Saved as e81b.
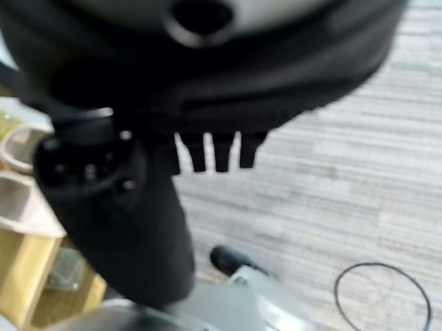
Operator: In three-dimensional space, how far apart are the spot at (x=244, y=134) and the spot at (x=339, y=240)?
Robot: 53.4 centimetres
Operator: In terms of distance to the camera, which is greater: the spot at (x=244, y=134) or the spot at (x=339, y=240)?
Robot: the spot at (x=339, y=240)
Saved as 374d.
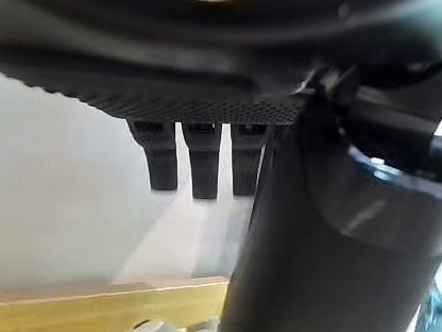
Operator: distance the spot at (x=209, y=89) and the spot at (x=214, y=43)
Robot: 1.1 centimetres
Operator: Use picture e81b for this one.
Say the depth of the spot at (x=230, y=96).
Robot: 5.2 centimetres
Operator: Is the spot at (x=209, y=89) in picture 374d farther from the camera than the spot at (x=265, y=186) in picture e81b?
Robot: no
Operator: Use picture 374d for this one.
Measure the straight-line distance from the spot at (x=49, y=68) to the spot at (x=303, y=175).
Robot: 4.9 centimetres
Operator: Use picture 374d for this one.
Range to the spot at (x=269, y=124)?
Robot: 9.0 centimetres
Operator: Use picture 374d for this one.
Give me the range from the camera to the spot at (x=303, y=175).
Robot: 6.0 centimetres
